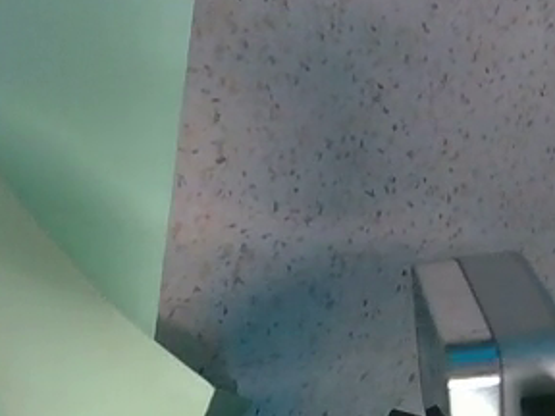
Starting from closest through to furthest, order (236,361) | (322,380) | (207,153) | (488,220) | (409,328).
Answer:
(207,153) < (236,361) < (322,380) < (409,328) < (488,220)

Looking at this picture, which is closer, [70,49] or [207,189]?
[70,49]

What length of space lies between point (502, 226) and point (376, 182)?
0.275 ft

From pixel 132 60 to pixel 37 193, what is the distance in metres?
0.039

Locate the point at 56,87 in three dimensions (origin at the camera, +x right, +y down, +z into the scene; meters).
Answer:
(-0.050, -0.027, 0.165)

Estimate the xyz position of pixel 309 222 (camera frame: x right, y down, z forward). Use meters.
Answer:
(0.009, 0.005, 0.234)

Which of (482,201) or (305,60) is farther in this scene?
(482,201)

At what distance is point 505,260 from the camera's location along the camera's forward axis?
165 millimetres

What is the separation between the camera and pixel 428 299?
154mm

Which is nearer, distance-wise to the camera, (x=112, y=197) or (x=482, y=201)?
(x=112, y=197)

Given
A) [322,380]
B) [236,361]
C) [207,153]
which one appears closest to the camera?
[207,153]

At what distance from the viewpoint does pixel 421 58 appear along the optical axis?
25.5 cm

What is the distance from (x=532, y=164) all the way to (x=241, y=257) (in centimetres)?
15.5

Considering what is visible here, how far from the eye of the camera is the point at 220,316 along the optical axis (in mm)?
215

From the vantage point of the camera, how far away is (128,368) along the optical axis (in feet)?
0.521

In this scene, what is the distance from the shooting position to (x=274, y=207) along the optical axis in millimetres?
222

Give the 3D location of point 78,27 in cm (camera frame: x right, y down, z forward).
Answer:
(-4.5, -4.1, 16.6)

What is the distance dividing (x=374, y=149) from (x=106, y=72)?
103 millimetres

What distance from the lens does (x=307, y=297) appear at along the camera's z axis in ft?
0.787

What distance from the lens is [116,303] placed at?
187 millimetres

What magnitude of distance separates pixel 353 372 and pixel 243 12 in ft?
0.429

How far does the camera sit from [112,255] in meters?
0.184

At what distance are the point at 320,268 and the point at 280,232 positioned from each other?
24mm
